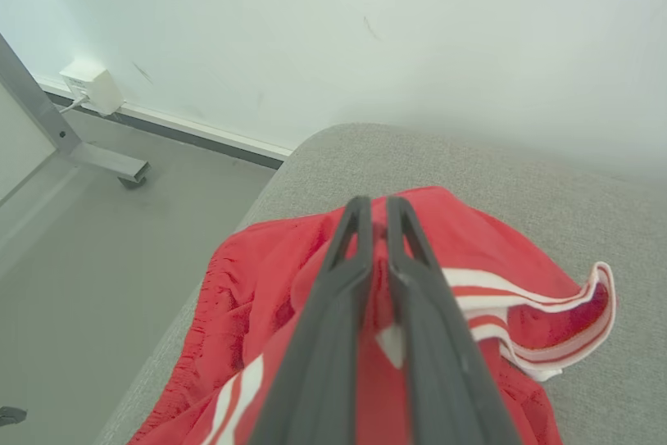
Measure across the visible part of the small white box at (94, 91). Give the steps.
Real size ≈ 11.2 cm
Opposite edges: (77, 60), (107, 115)
Size in pixels = √((107 - 77)² + (115 - 60)²) = 63 px
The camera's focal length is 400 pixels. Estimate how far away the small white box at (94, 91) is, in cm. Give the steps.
Depth = focal length × real size / size in pixels = 400 × 11.2 / 63 = 71.1 cm
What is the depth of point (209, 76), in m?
0.65
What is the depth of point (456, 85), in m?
0.52
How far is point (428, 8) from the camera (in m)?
0.46
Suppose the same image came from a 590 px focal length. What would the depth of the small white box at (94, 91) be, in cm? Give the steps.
Depth = focal length × real size / size in pixels = 590 × 11.2 / 63 = 104.9 cm
